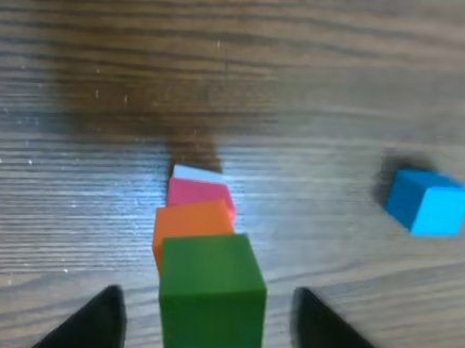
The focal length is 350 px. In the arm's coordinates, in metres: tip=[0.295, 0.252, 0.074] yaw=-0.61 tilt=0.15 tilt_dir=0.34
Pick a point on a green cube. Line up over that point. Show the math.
Green cube: at (212, 303)
Where the gripper would land: (209, 302)
Offset right in the picture ≈ 0.000 m
Offset up in the picture ≈ 0.009 m
Picture right, in the arm's axes = (cos(yaw), sin(yaw)) = (cos(-0.61), sin(-0.61)) = (0.820, -0.573)
Picture up, in the arm's axes = (-sin(yaw), cos(yaw)) = (0.573, 0.820)
Move = offset right × picture right + offset up × picture up = 0.000 × (0.820, -0.573) + 0.009 × (0.573, 0.820) = (0.005, 0.007) m
Target = tip + move = (0.295, 0.252) + (0.005, 0.007) = (0.300, 0.259) m
Length of the move = √(0.005² + 0.007²) = 0.009 m
Already lined up (within 0.02 m)? 0.009 < 0.02, so yes
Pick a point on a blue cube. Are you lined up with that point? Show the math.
Blue cube: at (430, 202)
Where the gripper would land: (209, 302)
Offset right in the picture ≈ 0.113 m
Offset up in the picture ≈ 0.002 m
Picture right, in the arm's axes = (cos(yaw), sin(yaw)) = (cos(-0.61), sin(-0.61)) = (0.820, -0.573)
Picture up, in the arm's axes = (-sin(yaw), cos(yaw)) = (0.573, 0.820)
Move = offset right × picture right + offset up × picture up = 0.113 × (0.820, -0.573) + 0.002 × (0.573, 0.820) = (0.094, -0.063) m
Target = tip + move = (0.295, 0.252) + (0.094, -0.063) = (0.389, 0.189) m
Length of the move = √(0.094² + (-0.063)²) = 0.113 m
Lined up (within 0.02 m)? 0.113 ≥ 0.02, so no
